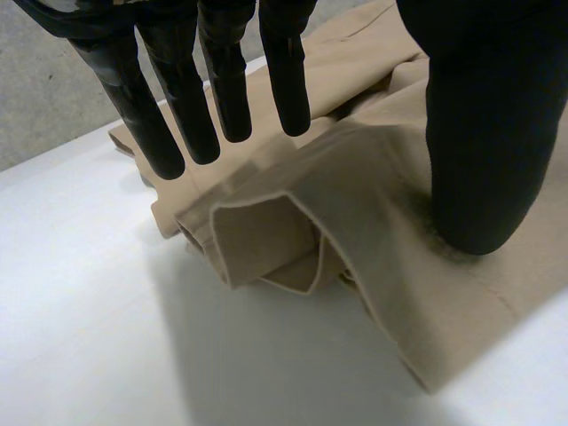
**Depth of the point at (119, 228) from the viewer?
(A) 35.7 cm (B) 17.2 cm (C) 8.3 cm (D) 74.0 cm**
A

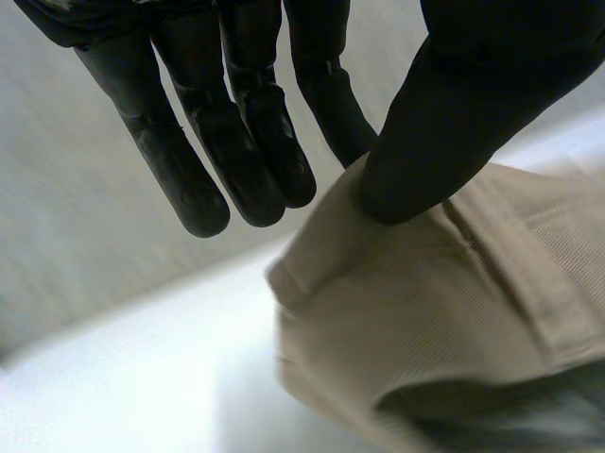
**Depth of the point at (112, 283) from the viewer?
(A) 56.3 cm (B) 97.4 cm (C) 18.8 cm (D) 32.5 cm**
A

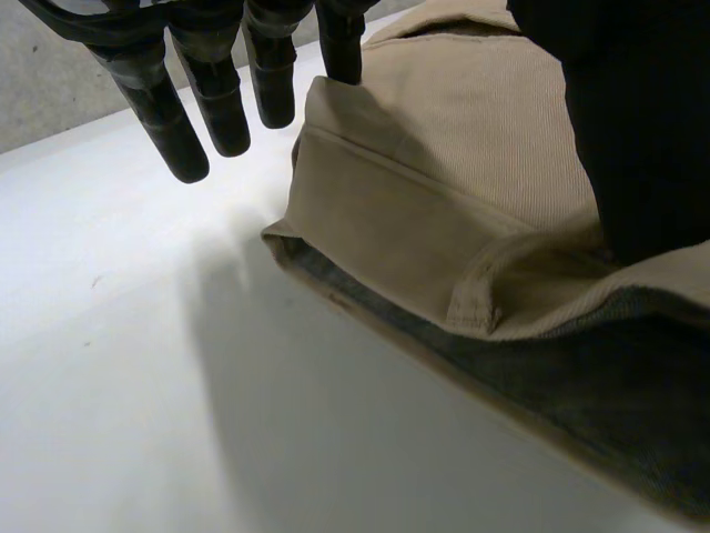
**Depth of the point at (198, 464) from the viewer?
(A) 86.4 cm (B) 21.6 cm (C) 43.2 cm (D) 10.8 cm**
B

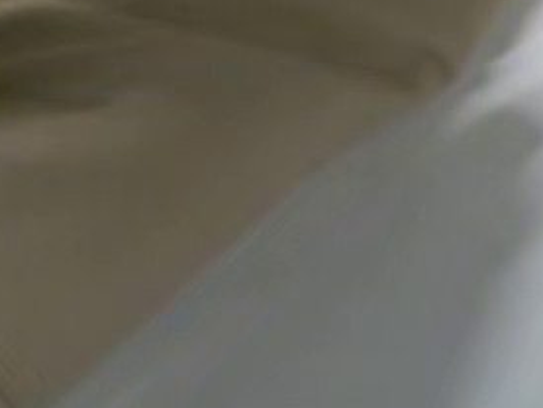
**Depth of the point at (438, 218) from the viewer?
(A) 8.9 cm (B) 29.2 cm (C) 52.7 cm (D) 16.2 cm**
B

